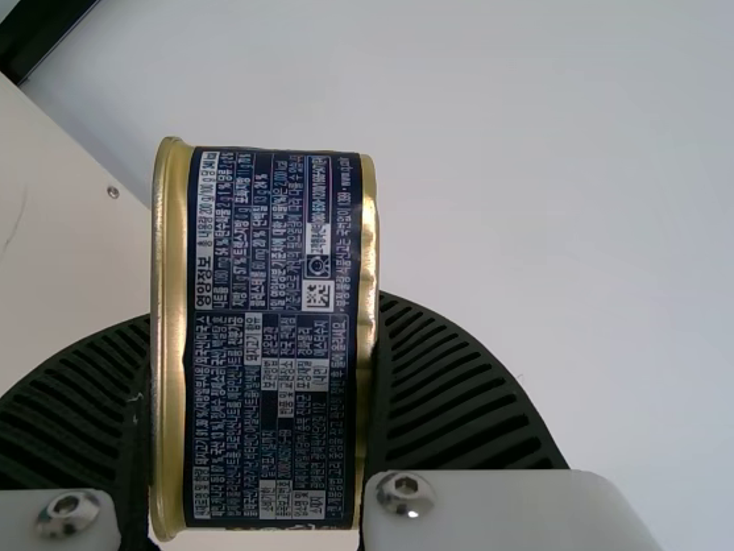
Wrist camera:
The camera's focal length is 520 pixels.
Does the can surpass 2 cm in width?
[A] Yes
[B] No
A
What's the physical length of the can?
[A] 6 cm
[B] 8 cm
B
